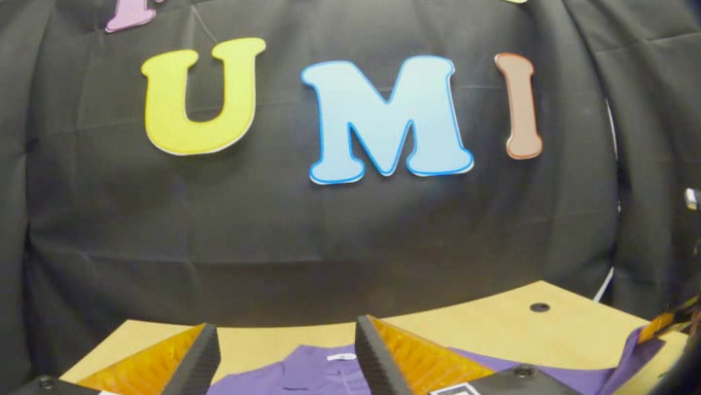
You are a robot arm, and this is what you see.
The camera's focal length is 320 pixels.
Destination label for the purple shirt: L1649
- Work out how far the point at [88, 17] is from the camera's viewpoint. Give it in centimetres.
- 66.2 cm.
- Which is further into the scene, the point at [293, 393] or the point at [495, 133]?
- The point at [495, 133].
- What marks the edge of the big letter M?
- The pale blue M has a darker blue outline around its edge.
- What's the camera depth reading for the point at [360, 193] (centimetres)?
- 73.2 cm.
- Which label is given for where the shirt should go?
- Label L1649
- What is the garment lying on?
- A light wooden table
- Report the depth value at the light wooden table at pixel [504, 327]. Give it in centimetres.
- 60.9 cm.
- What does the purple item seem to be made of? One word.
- Fabric
